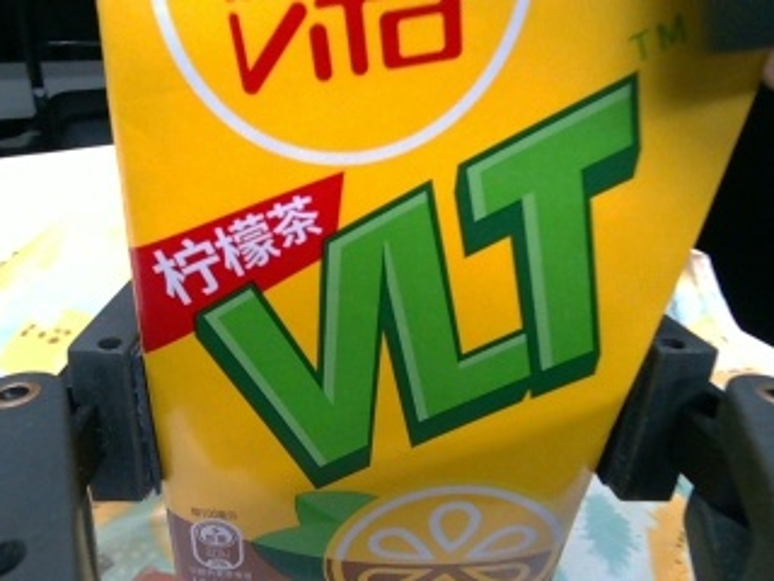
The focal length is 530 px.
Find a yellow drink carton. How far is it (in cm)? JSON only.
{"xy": [424, 170], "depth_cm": 5.6}
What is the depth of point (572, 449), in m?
0.08
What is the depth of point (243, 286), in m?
0.06
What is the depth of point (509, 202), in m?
0.06
